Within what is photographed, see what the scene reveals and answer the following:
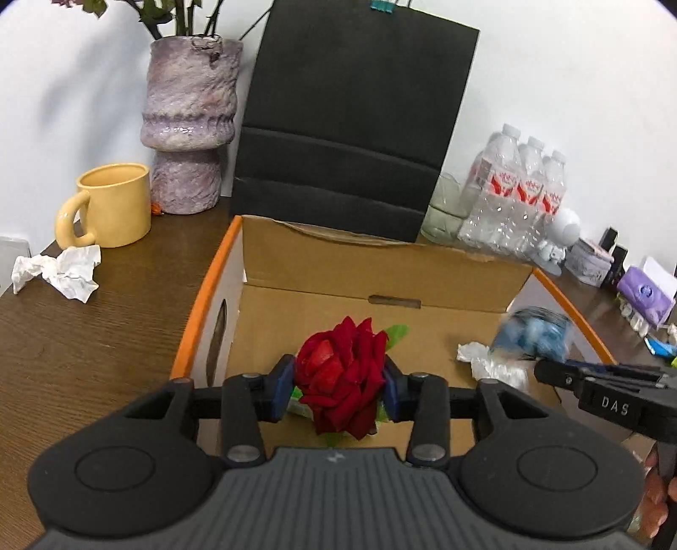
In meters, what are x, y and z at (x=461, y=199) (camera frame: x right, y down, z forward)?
(0.213, -0.143, 0.496)

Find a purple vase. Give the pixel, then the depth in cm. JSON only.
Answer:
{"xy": [188, 123], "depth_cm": 31.6}

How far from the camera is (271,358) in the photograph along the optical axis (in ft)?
0.767

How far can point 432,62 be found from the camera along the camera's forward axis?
299 mm

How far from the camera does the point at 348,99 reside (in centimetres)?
32.8

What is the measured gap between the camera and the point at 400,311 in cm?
31.9

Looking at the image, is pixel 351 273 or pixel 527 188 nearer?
pixel 351 273

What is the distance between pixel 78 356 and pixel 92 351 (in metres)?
0.014

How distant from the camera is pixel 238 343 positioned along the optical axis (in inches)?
9.33

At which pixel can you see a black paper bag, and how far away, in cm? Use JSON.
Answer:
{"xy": [351, 123], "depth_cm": 34.4}

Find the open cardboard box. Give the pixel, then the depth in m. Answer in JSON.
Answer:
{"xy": [381, 275], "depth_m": 0.307}

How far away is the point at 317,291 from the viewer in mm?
309

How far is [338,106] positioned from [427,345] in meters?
0.284

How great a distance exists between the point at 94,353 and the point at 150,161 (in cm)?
37.9

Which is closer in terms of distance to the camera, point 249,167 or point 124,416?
point 124,416

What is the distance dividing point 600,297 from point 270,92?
0.729 meters

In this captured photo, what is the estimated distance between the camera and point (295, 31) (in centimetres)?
27.8

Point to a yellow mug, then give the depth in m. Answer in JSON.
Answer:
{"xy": [112, 205], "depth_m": 0.273}

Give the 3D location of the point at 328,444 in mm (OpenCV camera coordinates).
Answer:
(-5, 101, 181)

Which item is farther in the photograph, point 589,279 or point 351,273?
point 589,279

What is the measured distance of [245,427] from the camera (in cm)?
7.0
